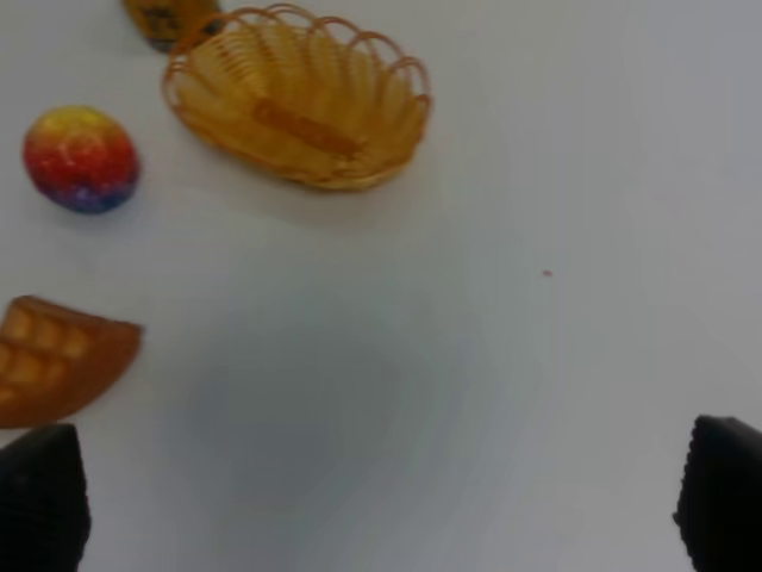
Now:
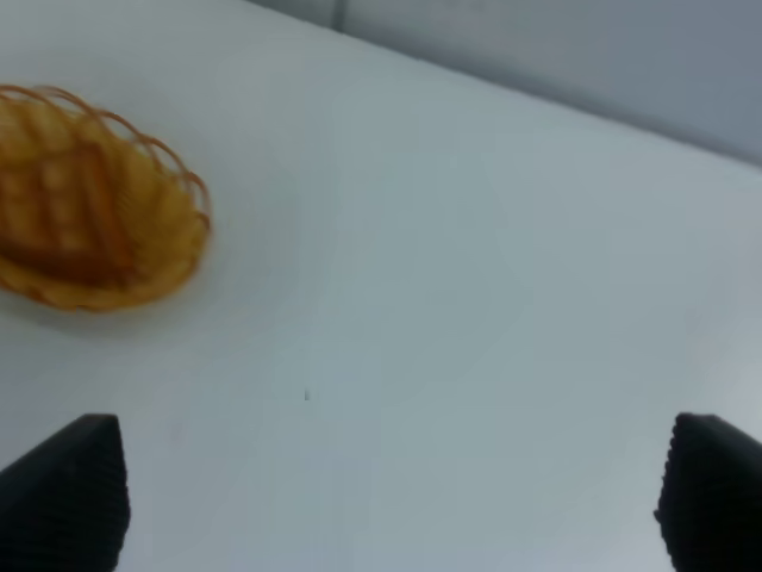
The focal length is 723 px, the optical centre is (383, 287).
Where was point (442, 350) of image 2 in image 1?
[650, 181]
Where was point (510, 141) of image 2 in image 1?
out of view
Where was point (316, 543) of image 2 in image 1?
[530, 358]
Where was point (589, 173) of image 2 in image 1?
out of view
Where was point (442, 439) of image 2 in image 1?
[659, 260]
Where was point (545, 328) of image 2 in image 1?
out of view
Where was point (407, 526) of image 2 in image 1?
[629, 341]
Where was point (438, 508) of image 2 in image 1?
[663, 324]
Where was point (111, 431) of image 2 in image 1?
on the gripper
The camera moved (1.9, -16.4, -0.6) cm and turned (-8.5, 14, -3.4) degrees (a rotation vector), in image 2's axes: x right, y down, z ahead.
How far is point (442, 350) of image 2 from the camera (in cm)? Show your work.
Same point in image 1: (650, 181)
Lens distortion: small
With the camera's turn undone = (650, 181) rotated by (8.5, -14, 3.4) degrees = (476, 88)
Parallax in y = 88 - 350 = -262 px
Pixels from centre = 88 - 287 = -199 px
Depth = (focal length * move down - pixels from centre * move ahead) / parallax = (723 * (-16.4) - (-199) * (-0.6)) / (-262) = (-11857.2 - 119.4) / (-262) = -11976.6 / (-262) = 45.7 cm
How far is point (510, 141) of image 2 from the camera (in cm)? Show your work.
Same point in image 1: out of view, so can't triangulate
Depth by eye: about 51.8 cm
